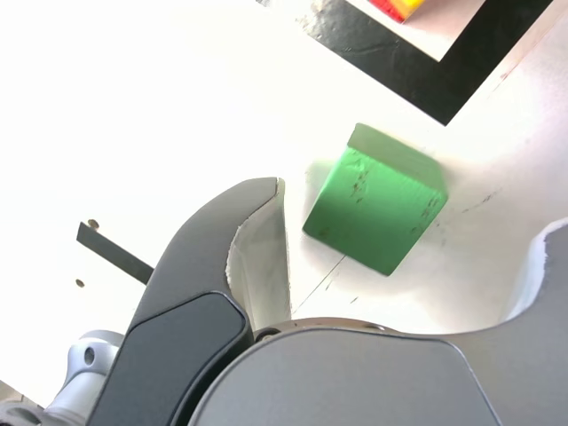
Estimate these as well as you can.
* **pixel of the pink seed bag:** not in the image
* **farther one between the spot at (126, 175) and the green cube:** spot at (126, 175)
